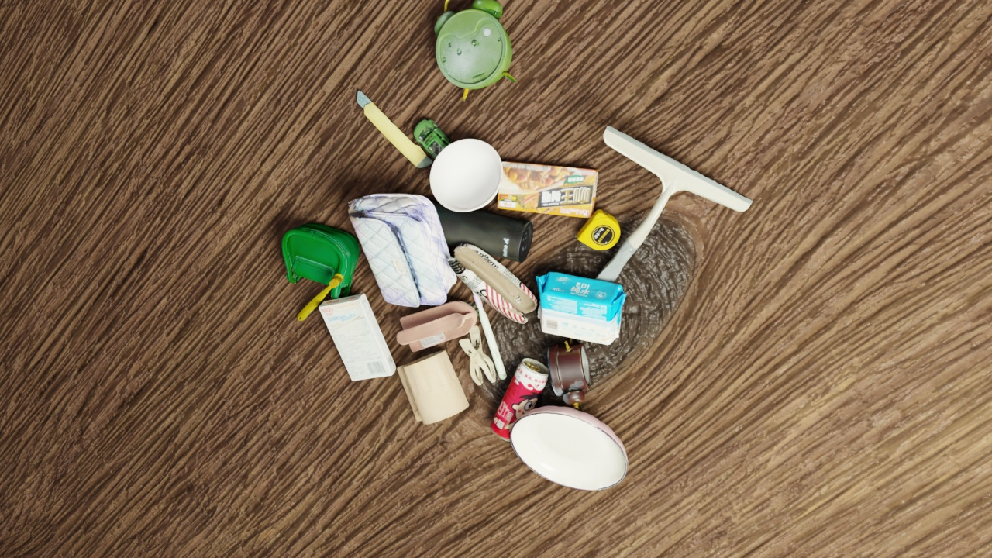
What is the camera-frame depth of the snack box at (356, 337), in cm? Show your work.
Edge pixels: (340, 298), (375, 378)
Actual span parallel to the image plane ≈ 15.2 cm
Apparent span = √((375 − 340)² + (378 − 298)²) = 87 px
Focal length ≈ 710 px
Depth = focal length × actual span ÷ apparent span = 710 × 15.2 ÷ 87 = 124.0 cm
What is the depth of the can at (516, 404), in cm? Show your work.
Edge pixels: (539, 361), (499, 437)
Actual span parallel to the image plane ≈ 14.2 cm
Apparent span = √((539 − 499)² + (437 − 361)²) = 86 px
Depth = focal length × actual span ÷ apparent span = 710 × 14.2 ÷ 86 = 117.2 cm
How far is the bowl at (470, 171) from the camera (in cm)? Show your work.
Edge pixels: (465, 138), (465, 212)
Actual span parallel to the image plane ≈ 11.7 cm
Apparent span = 212 − 138 = 74 px
Depth = focal length × actual span ÷ apparent span = 710 × 11.7 ÷ 74 = 112.3 cm
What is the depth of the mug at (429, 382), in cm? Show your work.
Edge pixels: (421, 358), (445, 420)
Actual span parallel to the image plane ≈ 11.4 cm
Apparent span = √((445 − 421)² + (420 − 358)²) = 66 px
Depth = focal length × actual span ÷ apparent span = 710 × 11.4 ÷ 66 = 122.6 cm
